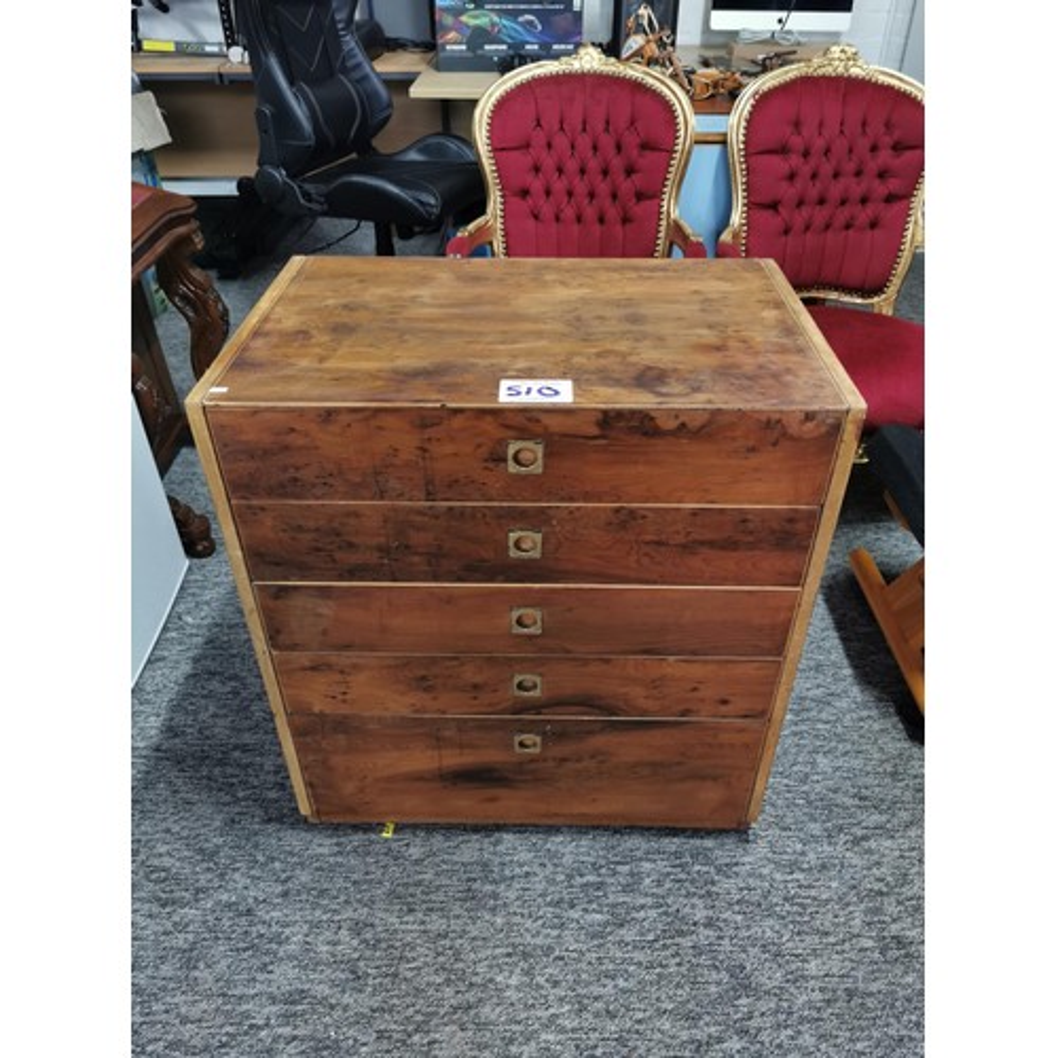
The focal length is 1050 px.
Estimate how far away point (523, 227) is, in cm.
241.8
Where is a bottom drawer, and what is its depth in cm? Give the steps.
Location: (530, 771)
Edges: (301, 767), (754, 775)
Span in the image = √((754 − 301)² + (775 − 767)²) = 453 px
Physical span ≈ 70.5 cm
Distance from the camera = focal length × physical span ÷ span in the image = 1050 × 70.5 ÷ 453 = 163.4 cm
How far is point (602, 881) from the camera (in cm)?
168.3
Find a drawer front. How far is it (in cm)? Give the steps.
Location: (532, 458)
Edges: (214, 445), (830, 458)
Span in the image = √((830 − 214)² + (458 − 445)²) = 616 px
Physical span ≈ 75.5 cm
Distance from the camera = focal length × physical span ÷ span in the image = 1050 × 75.5 ÷ 616 = 128.7 cm
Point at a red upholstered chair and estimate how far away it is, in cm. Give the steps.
Location: (836, 210)
Edges: (807, 62), (887, 422)
Span in the image = √((887 − 807)² + (422 − 62)²) = 369 px
Physical span ≈ 80.5 cm
Distance from the camera = focal length × physical span ÷ span in the image = 1050 × 80.5 ÷ 369 = 229.1 cm
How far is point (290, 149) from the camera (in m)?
2.83
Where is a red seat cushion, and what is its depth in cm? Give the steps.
Location: (879, 360)
Edges: (832, 305), (923, 426)
Span in the image = √((923 − 832)² + (426 − 305)²) = 151 px
Physical span ≈ 30.8 cm
Distance from the camera = focal length × physical span ÷ span in the image = 1050 × 30.8 ÷ 151 = 214.2 cm
